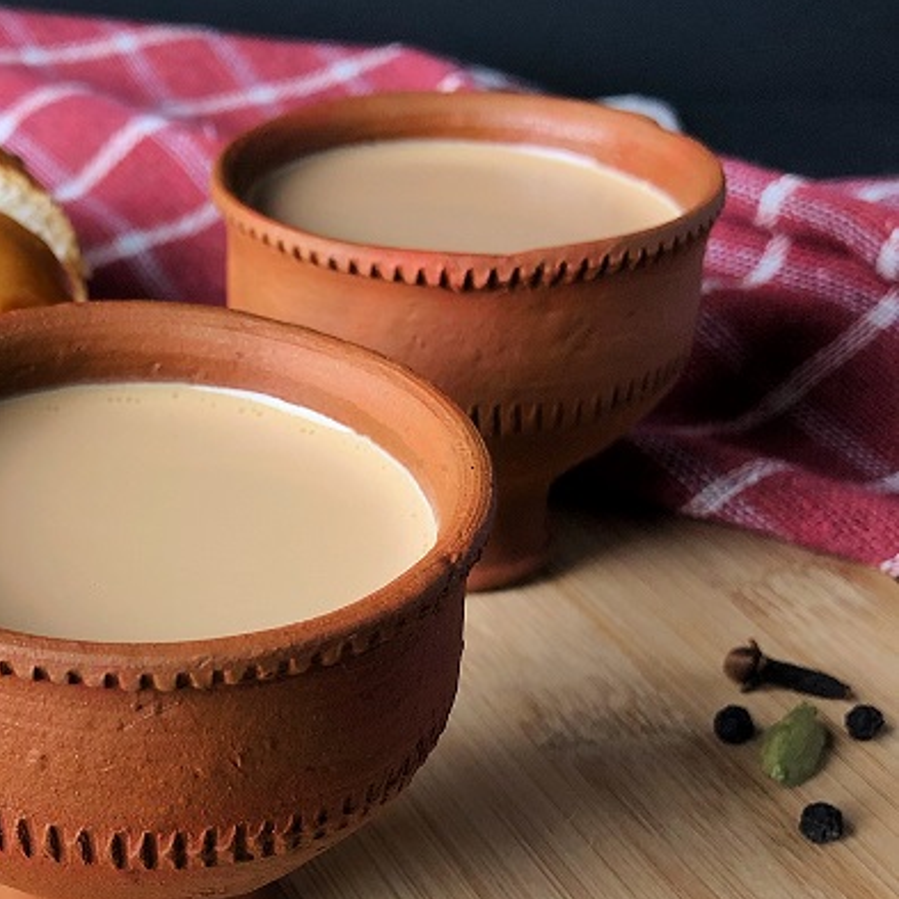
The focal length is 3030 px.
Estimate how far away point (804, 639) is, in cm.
44.0
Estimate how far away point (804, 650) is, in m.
0.437
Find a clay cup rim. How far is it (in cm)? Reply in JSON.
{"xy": [140, 357], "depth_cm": 38.0}
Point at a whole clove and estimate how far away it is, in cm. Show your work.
Pixel: (778, 673)
Endpoints: (724, 659), (852, 691)
Size in pixels = sqrt((852 - 724)^2 + (691 - 659)^2) = 132 px
Actual size ≈ 1.9 cm
Distance from the camera = focal length * actual size / size in pixels = 3030 * 1.9 / 132 = 43.6 cm
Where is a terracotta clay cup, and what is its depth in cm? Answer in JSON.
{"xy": [133, 730], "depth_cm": 32.1}
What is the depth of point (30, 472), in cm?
36.3
